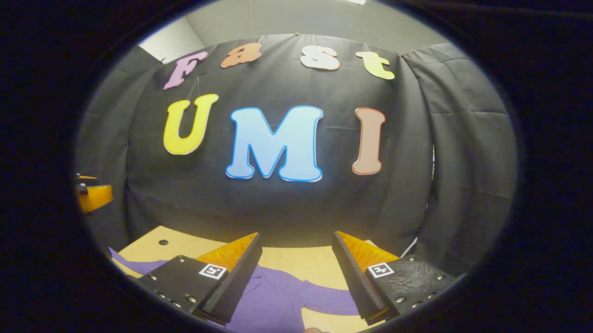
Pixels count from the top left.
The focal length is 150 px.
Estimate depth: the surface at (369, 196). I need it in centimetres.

59.8 centimetres

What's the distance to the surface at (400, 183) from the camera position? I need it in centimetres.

57.5 centimetres

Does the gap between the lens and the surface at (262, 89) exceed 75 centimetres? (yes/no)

no

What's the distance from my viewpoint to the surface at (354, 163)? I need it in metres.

0.570 metres

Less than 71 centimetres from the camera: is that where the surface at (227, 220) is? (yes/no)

yes

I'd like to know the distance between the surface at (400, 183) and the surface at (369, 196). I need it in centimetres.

17.8 centimetres

